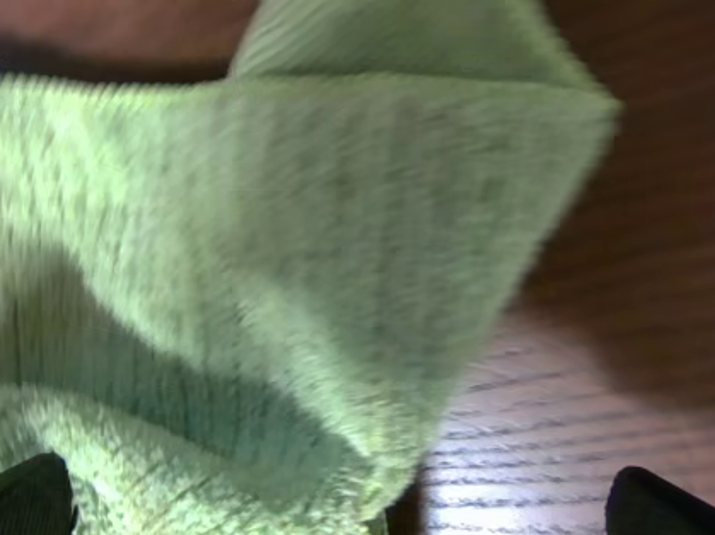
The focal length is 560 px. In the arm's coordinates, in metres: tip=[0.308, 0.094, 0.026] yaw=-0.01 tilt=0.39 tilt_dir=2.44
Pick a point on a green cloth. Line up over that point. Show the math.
Green cloth: at (210, 263)
Spot straight below the gripper: (379, 434)
Error right in the image ~ -0.041 m
Error up in the image ~ 0.038 m
Image right, in the arm's axes = (cos(yaw), sin(yaw)) = (cos(-0.01), sin(-0.01)) = (1.000, -0.010)
Image up, in the arm's axes = (-sin(yaw), cos(yaw)) = (0.010, 1.000)
Move = error right * image right + error up * image up = -0.041 * (1.000, -0.010) + 0.038 * (0.010, 1.000) = (-0.041, 0.038) m
Target = tip + move = (0.308, 0.094) + (-0.041, 0.038) = (0.267, 0.132) m
Length of the move = sqrt((-0.041)**2 + 0.038**2) = 0.056 m
Lined up to begin with (within 0.02 m)? 0.056 >= 0.02, so no
